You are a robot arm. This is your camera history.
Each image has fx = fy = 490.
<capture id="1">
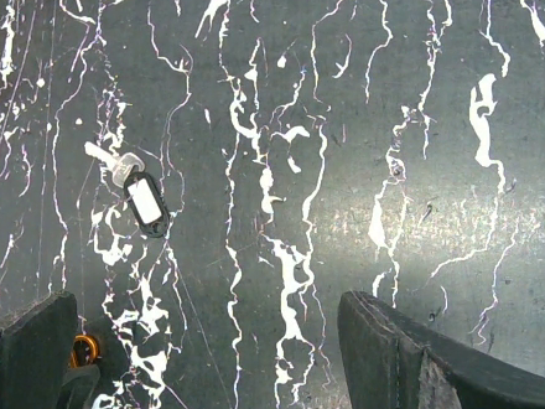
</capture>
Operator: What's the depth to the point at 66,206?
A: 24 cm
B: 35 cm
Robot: B
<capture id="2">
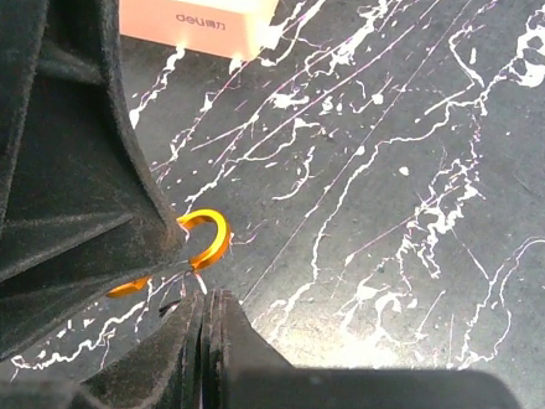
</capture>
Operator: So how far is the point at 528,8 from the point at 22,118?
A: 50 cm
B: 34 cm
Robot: B
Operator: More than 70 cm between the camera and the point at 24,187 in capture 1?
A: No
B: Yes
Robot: A
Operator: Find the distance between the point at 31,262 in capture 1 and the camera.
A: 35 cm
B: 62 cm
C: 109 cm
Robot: A
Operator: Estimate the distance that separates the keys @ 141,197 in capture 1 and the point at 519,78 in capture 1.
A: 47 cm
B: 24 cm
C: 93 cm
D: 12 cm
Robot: B
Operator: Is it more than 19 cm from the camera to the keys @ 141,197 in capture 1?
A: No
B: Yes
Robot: B
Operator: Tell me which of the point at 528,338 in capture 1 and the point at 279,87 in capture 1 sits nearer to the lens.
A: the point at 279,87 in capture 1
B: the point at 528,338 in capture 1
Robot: B
